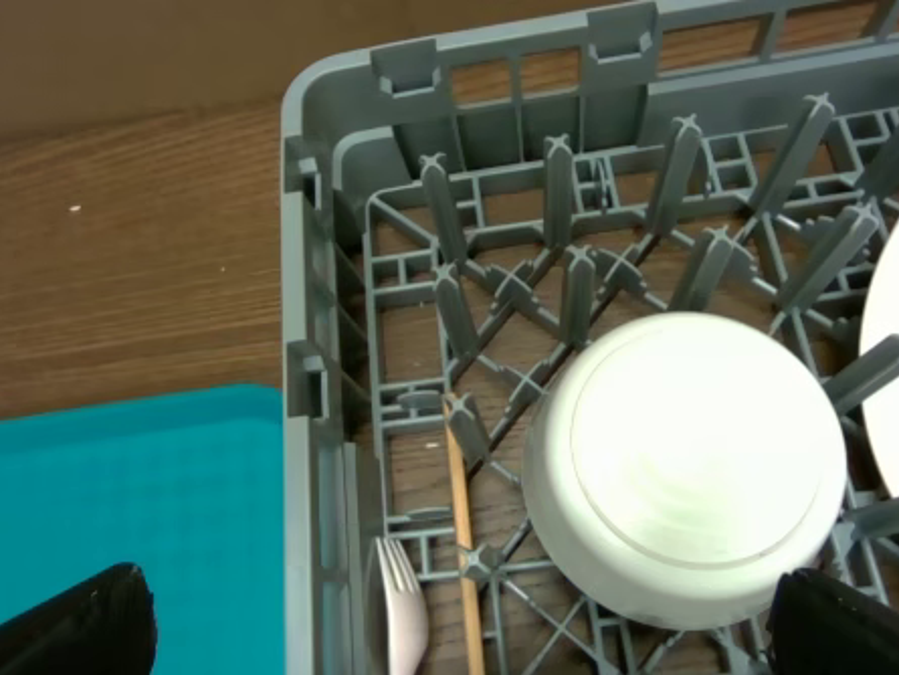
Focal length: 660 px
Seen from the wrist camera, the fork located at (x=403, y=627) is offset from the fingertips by 1.0in left.
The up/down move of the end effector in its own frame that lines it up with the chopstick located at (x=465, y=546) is 4.8in down.
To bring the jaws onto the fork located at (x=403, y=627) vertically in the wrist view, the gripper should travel 5.3in down.
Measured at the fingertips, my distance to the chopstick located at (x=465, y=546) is 7.8in.
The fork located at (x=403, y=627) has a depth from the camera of 10.3in.
